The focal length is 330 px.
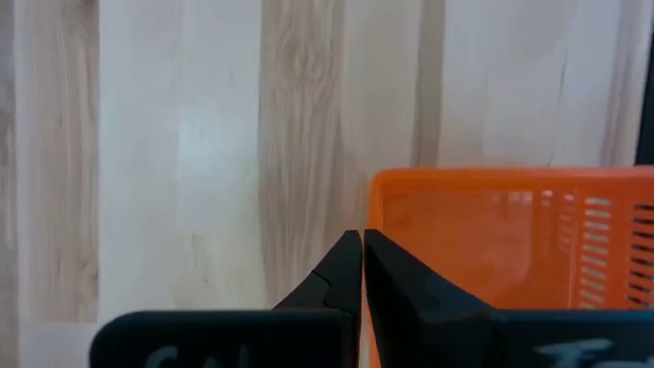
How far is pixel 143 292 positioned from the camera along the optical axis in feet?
0.631

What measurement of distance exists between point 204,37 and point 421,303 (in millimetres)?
184

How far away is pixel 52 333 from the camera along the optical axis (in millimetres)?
191

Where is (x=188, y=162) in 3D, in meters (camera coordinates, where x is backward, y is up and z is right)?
(-0.188, 0.015, -0.081)

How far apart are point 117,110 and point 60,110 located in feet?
0.100

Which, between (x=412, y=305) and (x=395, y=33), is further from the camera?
(x=395, y=33)

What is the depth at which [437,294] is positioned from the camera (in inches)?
2.50

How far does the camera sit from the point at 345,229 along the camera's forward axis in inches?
7.77

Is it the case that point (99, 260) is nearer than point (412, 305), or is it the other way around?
point (412, 305)

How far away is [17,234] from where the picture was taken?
0.185m

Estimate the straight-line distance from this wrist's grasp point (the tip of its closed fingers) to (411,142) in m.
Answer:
0.105

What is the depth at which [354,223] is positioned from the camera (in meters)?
0.197

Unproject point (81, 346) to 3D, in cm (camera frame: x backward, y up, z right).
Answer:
(-19.2, -9.3, -14.6)

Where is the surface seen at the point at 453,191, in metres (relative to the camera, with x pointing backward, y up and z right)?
(-0.196, -0.002, 0.073)

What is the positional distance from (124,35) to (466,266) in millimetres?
239

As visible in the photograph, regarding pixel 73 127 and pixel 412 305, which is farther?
pixel 73 127

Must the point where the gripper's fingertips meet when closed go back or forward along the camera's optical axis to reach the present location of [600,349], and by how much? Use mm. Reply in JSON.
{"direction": "back", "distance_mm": 74}

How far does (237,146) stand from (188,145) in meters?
0.028

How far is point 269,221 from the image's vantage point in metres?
0.194

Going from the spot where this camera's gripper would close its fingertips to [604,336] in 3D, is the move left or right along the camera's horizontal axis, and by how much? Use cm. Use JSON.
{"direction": "right", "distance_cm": 2.0}

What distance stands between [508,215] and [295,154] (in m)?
0.134

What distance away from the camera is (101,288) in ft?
0.625

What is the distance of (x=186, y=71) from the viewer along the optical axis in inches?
7.27

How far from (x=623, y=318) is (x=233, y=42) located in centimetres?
19.8

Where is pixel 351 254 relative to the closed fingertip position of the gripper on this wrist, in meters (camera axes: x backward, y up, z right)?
(0.025, 0.002, -0.005)
